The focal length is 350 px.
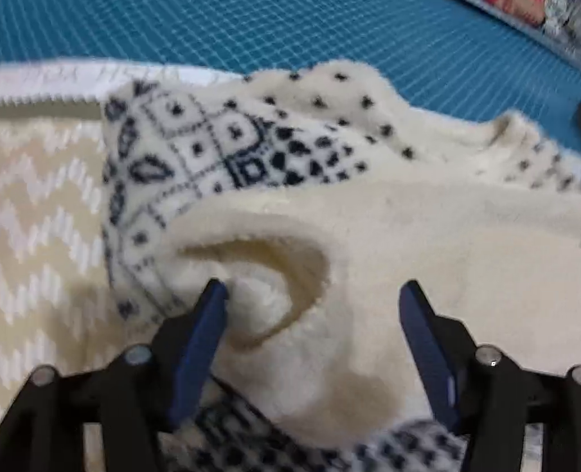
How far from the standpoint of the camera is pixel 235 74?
0.27m

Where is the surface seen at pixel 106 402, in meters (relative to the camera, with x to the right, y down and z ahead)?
(-0.041, 0.037, 0.062)

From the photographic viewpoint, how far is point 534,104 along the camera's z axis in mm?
357

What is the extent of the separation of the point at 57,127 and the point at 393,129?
0.24 meters

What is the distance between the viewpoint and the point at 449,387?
0.07 m

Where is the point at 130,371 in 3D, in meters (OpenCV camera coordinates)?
(-0.038, 0.033, 0.072)

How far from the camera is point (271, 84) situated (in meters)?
0.22

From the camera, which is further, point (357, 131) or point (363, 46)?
point (363, 46)

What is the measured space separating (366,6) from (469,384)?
42.2cm

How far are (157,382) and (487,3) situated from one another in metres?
0.60

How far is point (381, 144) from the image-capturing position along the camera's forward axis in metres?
0.22

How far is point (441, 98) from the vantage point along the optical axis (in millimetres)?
324

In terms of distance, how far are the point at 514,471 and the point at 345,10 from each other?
1.386ft

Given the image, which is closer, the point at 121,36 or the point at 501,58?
the point at 121,36

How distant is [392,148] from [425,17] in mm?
289

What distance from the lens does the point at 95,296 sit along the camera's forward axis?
0.546 feet

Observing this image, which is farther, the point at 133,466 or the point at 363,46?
the point at 363,46

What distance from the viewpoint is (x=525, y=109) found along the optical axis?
348 mm

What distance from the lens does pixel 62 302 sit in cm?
16.0

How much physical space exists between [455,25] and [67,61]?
475mm

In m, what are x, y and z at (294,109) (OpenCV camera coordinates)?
(0.002, -0.082, 0.215)

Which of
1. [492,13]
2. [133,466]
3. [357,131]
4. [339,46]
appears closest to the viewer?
[133,466]

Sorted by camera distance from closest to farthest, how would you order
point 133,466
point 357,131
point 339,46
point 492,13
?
1. point 133,466
2. point 357,131
3. point 339,46
4. point 492,13
